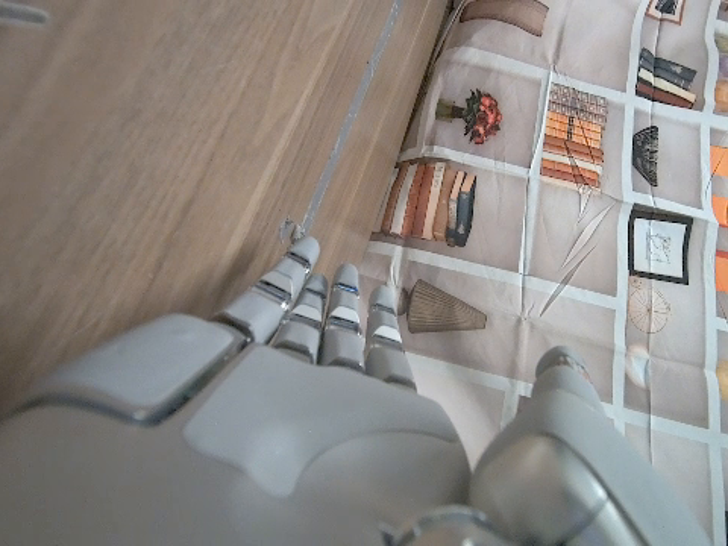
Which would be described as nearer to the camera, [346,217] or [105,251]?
[105,251]

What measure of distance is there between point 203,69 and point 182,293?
0.278 ft

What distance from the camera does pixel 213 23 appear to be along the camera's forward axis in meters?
0.13

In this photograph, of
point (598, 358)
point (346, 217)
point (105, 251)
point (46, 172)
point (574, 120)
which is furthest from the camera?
point (574, 120)

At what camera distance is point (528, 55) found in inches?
23.59

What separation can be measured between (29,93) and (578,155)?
0.66m

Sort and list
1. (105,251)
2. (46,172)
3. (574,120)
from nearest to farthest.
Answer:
(46,172), (105,251), (574,120)

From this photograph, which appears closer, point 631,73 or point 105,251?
point 105,251

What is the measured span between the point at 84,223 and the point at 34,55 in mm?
40

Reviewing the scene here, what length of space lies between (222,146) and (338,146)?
5.98 inches

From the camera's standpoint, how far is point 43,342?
10.5 centimetres

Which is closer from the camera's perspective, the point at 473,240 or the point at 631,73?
the point at 473,240

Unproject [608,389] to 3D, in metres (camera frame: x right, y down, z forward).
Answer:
(0.357, 0.156, 0.457)

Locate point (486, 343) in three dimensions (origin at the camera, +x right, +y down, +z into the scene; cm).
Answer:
(18.4, 9.8, 48.6)

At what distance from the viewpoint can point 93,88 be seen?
0.327 feet

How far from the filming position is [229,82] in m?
0.15

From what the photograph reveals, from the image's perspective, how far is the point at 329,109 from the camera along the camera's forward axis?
0.837ft

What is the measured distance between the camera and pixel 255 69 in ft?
0.53

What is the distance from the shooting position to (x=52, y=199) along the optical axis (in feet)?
0.32

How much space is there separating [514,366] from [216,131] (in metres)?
0.47

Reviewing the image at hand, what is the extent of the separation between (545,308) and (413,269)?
20.9 centimetres

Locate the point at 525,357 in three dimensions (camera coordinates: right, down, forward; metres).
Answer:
(0.240, 0.115, 0.475)

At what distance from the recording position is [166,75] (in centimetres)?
11.9
